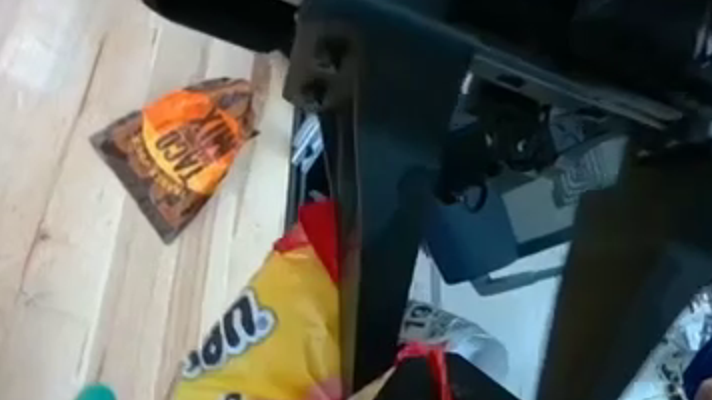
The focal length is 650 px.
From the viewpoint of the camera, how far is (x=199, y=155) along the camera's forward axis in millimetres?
444

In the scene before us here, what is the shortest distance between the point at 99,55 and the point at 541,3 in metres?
0.36

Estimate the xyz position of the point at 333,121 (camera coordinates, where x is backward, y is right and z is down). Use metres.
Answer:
(-0.150, -0.005, -0.017)

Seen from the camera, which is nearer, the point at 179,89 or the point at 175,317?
the point at 175,317

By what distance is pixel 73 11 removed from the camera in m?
0.42

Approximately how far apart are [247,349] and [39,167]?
274mm

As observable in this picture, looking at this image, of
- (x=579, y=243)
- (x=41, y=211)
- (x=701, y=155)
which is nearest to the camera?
(x=701, y=155)

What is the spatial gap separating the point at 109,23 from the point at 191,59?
0.07 m

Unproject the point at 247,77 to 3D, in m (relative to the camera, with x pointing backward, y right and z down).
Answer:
(-0.548, -0.090, -0.100)

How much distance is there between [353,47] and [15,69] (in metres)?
0.32

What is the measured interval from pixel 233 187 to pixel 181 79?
85 mm

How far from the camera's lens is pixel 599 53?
0.433 ft

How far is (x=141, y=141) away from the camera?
0.42m

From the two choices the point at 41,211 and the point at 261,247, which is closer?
the point at 41,211

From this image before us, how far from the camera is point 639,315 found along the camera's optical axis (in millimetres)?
130

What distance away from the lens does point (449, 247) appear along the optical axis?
1599mm

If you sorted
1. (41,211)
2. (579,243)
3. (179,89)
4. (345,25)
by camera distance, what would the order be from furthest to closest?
(179,89)
(41,211)
(579,243)
(345,25)

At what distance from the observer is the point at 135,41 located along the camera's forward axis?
0.45 m

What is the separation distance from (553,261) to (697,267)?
1.69 m

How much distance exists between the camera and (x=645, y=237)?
13.7cm

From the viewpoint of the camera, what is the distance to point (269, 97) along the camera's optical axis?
1.841ft

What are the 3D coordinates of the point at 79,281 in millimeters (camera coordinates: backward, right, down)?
(-352, -151, 45)

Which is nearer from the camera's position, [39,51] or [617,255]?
[617,255]
